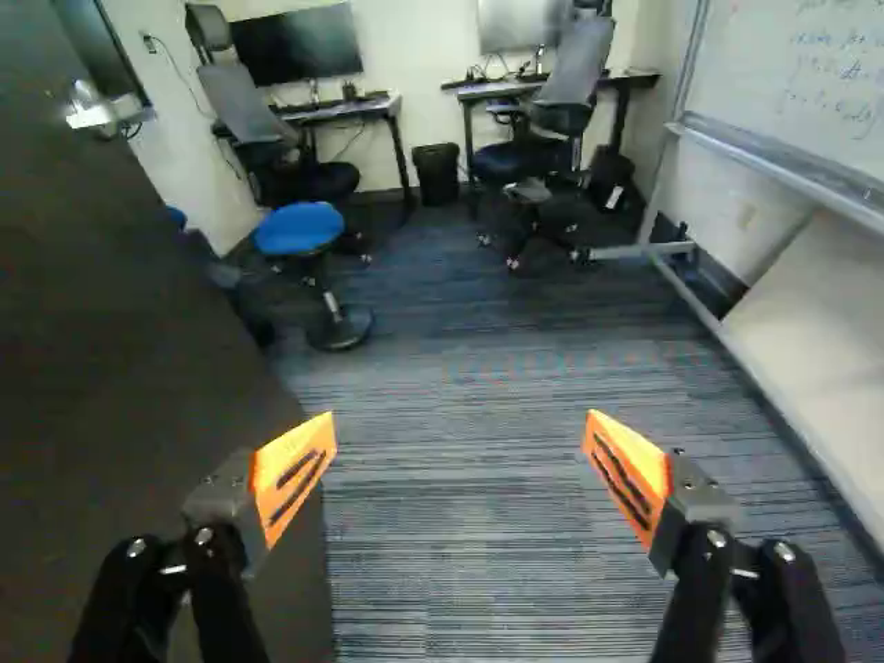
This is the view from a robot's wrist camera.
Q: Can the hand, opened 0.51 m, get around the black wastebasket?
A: yep
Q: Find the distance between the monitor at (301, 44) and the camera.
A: 2.13 m
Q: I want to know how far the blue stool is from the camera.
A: 1.15 m
